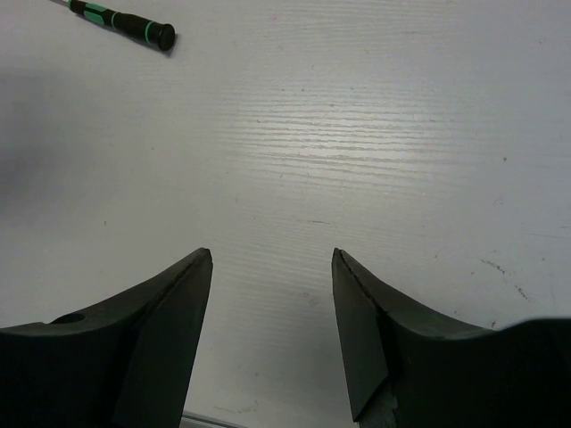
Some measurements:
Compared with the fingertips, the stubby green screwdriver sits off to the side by 98 millimetres left.
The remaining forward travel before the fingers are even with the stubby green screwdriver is 187 millimetres.
